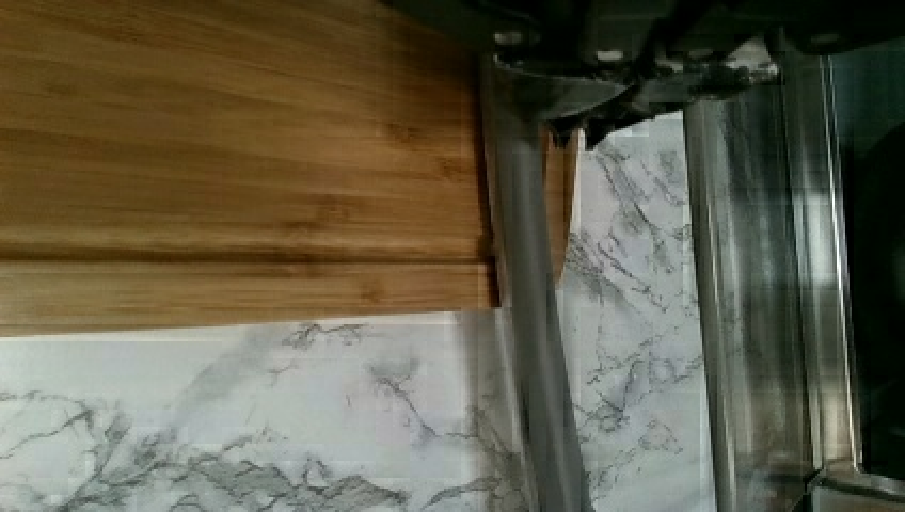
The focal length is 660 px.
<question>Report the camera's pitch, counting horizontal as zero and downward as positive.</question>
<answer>50 degrees.</answer>
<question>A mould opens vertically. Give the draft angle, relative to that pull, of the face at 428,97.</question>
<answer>89 degrees.</answer>
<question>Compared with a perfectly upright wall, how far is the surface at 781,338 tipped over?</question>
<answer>12 degrees.</answer>
